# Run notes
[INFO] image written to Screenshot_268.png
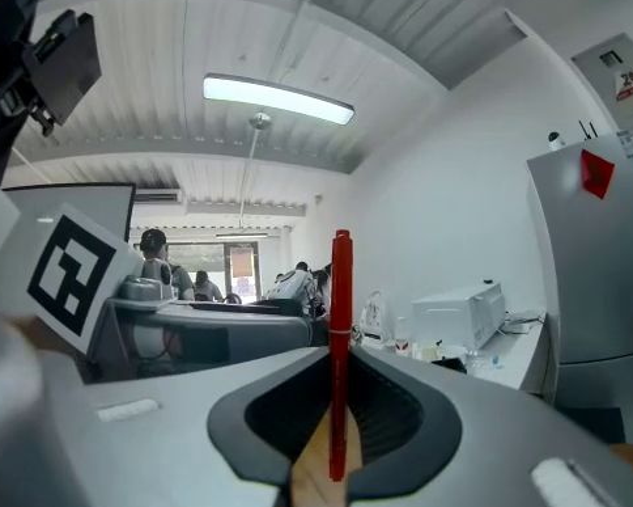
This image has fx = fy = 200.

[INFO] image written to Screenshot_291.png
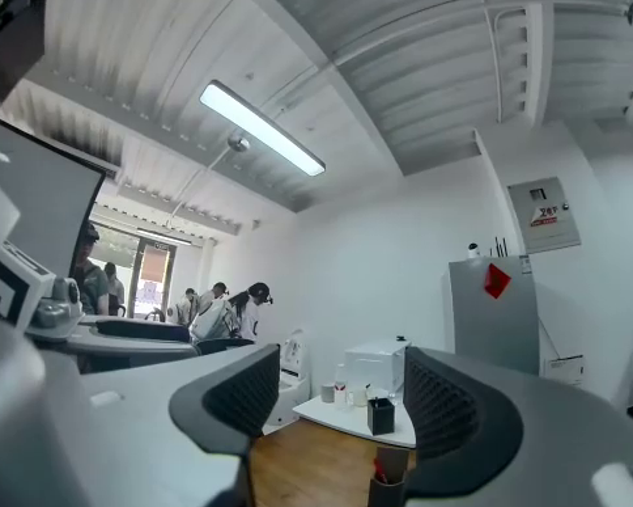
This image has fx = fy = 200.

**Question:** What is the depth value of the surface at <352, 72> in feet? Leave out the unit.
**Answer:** 3.7

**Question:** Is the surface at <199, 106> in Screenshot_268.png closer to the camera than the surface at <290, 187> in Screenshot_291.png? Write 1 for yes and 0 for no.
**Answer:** 1

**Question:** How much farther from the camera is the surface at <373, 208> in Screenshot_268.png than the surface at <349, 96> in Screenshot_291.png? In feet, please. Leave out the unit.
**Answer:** 3.4

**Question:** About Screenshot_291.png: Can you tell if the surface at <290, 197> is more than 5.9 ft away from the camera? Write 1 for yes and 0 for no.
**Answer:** 1

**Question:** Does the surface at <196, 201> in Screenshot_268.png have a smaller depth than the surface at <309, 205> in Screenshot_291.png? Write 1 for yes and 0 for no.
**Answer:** 0

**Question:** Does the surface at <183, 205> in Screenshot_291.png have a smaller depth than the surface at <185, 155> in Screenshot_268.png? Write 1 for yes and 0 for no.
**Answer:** 0

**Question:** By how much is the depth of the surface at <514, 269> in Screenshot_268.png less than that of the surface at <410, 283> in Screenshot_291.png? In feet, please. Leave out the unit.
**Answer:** 2.4

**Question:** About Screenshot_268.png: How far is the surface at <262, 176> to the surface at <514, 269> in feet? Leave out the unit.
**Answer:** 10.2

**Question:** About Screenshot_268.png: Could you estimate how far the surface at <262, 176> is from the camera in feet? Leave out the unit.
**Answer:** 9.3

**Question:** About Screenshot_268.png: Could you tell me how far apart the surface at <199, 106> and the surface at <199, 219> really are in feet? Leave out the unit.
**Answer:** 10.1

